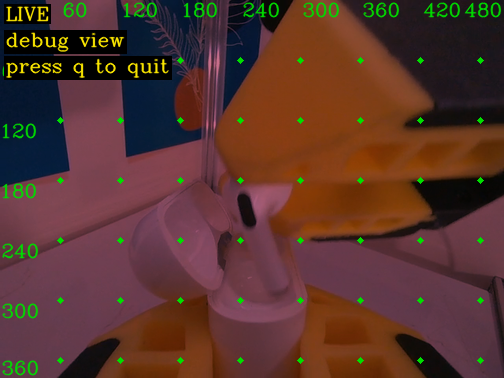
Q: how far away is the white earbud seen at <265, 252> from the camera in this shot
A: Around 2.5 inches.
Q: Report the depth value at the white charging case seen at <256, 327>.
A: Around 2.2 inches.
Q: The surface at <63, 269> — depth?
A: Around 20.3 inches.
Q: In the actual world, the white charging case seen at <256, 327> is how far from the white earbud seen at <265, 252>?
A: Around 0.6 inches.
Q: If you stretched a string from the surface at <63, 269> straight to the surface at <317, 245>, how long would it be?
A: Around 19.0 inches.
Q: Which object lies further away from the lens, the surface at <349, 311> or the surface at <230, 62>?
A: The surface at <230, 62>.
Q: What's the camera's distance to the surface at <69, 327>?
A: Around 16.2 inches.
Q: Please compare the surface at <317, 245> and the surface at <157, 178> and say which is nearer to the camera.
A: The surface at <317, 245>.
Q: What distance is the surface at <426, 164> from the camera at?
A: Around 2.4 inches.
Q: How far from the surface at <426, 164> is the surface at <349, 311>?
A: Around 1.5 inches.
